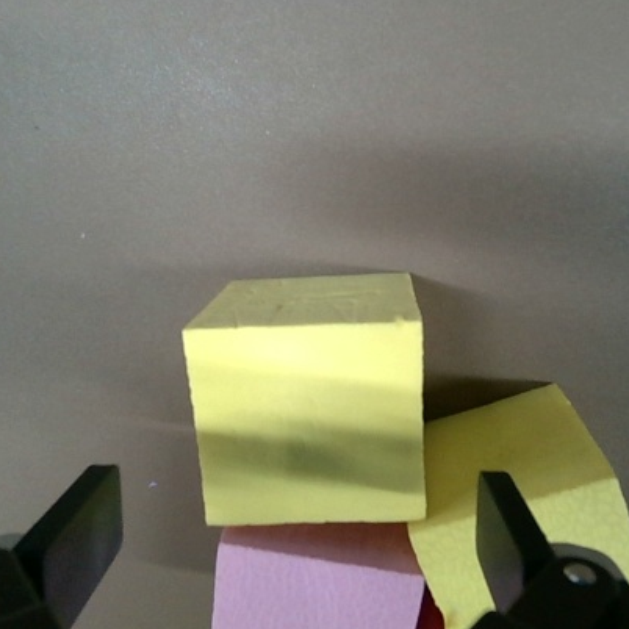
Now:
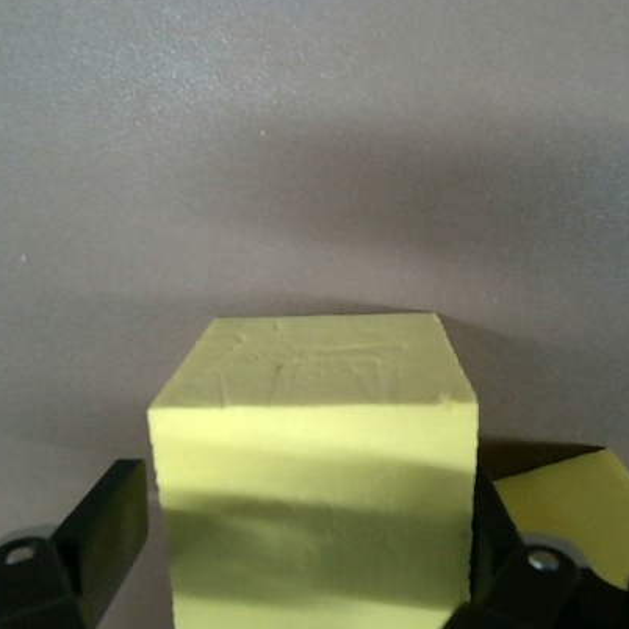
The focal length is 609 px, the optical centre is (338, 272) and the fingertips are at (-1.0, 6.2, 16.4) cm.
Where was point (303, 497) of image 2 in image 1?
[295, 395]
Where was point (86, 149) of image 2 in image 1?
[131, 148]
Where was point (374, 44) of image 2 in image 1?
[354, 61]
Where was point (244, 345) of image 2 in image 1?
[255, 294]
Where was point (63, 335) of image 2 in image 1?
[114, 296]
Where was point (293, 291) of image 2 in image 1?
[294, 257]
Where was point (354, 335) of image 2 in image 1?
[340, 286]
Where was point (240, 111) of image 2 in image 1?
[250, 116]
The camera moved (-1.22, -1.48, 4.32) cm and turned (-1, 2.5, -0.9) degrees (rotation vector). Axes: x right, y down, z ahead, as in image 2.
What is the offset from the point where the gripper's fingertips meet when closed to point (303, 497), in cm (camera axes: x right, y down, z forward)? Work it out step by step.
Same point in image 1: (295, 395)
Lens distortion: small
With the camera's turn undone = (295, 395) rotated by (1, -2.5, 0.9) degrees = (267, 384)
Parallax in y = 384 − 497 = -113 px
Pixels from centre = 384 − 272 = 112 px
Depth = (focal length × move down − pixels from centre × move ahead) ÷ parallax = (609 × (-1.48) − 112 × 4.32) ÷ (-113) = (-901.32 − 483.84) ÷ (-113) = -1385.16 ÷ (-113) = 12.3 cm
Right of the camera = (x − centre x) × depth ÷ focal length = (303 − 338) × 12.3 ÷ 609 = -0.7 cm
Down from the camera = (y − centre y) × depth ÷ focal length = (497 − 272) × 12.3 ÷ 609 = 4.5 cm
Offset = (right, down, depth) − fingertips = (-0.7, 4.5, 12.3) − (-1.0, 6.2, 16.4) = (0.3, -1.7, -4.1) cm
If I closed now, would that point be between the fingertips? no
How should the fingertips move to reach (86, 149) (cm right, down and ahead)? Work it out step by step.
Same point in image 1: (131, 148)
Lens distortion: small
With the camera's turn undone = (131, 148) rotated by (1, -2.5, 0.9) degrees = (102, 131)
Parallax in y = 131 − 149 = -18 px
Pixels from centre = 131 − 272 = -141 px
Depth = (focal length × move down − pixels from centre × move ahead) ÷ parallax = (609 × (-1.48) − (-141) × 4.32) ÷ (-18) = (-901.32 − (-609.12)) ÷ (-18) = -292.2 ÷ (-18) = 16.2 cm
Right of the camera = (x − centre x) × depth ÷ focal length = (86 − 338) × 16.2 ÷ 609 = -6.7 cm
Down from the camera = (y − centre y) × depth ÷ focal length = (149 − 272) × 16.2 ÷ 609 = -3.3 cm
Offset = (right, down, depth) − fingertips = (-6.7, -3.3, 16.2) − (-1.0, 6.2, 16.4) = (-5.7, -9.5, -0.2) cm
If I closed now, would that point be between the fingertips? no
